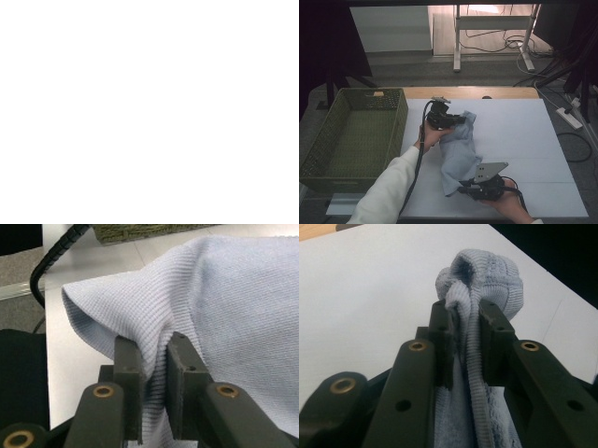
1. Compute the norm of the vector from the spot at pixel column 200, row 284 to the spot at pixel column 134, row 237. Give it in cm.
roughly 18.5 cm
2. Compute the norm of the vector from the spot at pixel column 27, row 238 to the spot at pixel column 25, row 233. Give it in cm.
roughly 2.3 cm
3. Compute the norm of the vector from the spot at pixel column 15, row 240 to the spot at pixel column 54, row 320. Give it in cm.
roughly 112.1 cm
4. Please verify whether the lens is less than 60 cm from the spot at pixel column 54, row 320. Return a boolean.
true
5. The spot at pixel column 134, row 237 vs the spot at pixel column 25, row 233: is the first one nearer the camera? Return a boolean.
true
